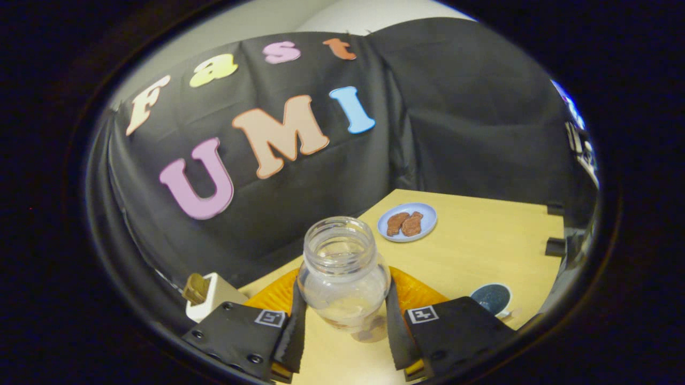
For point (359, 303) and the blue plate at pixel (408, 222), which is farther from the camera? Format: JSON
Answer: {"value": "blue plate at pixel (408, 222)"}
